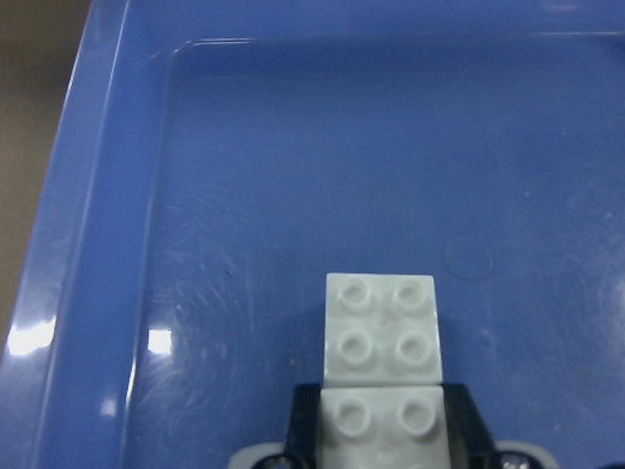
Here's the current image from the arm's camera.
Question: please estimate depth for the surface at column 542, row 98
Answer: Roughly 232 millimeters from the viewpoint.

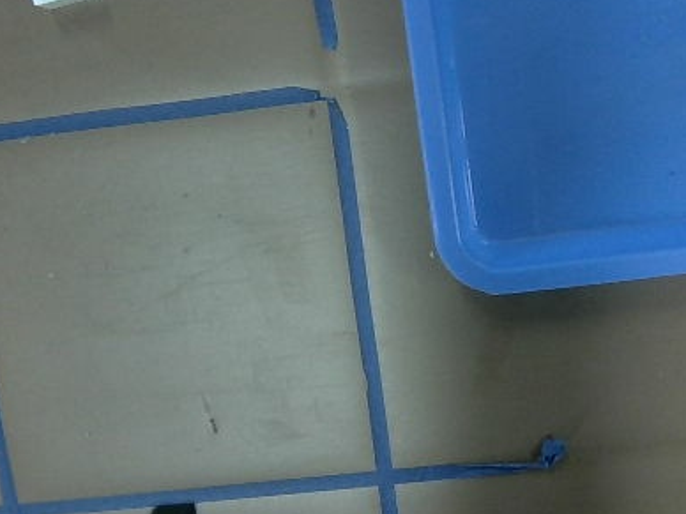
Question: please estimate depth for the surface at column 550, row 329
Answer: Roughly 487 millimeters from the viewpoint.

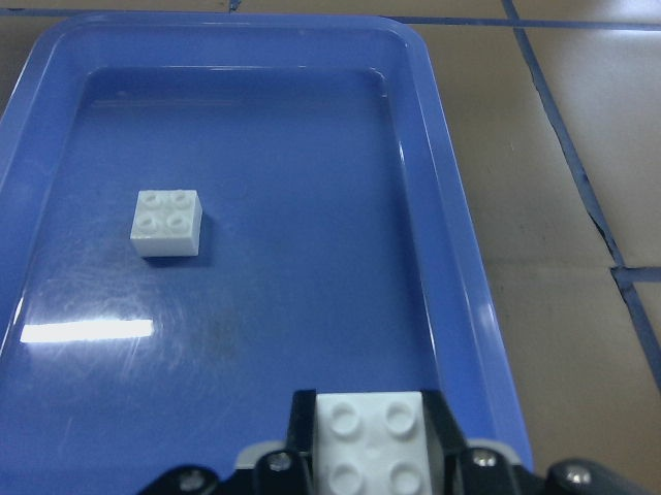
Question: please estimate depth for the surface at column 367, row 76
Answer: Roughly 359 millimeters from the viewpoint.

